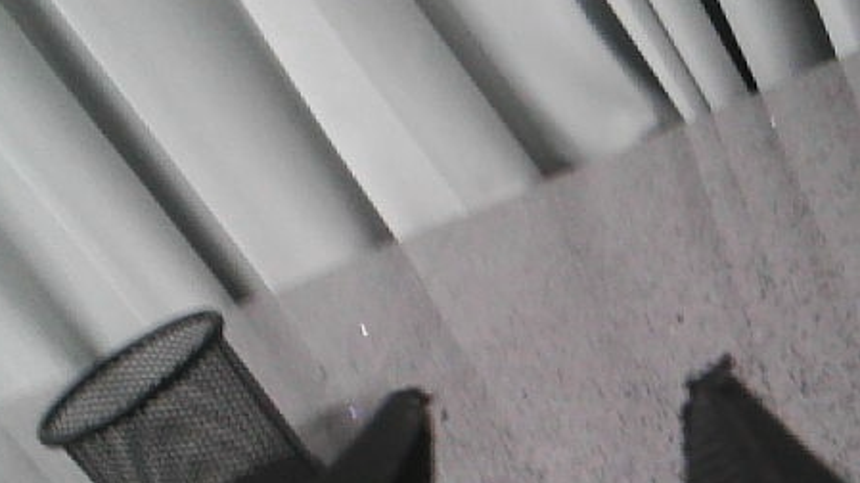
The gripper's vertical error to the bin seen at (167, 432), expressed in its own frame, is 17.2 cm down.
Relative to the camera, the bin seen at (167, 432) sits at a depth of 41.5 cm.
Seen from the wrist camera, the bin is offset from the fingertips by 17.0 cm left.
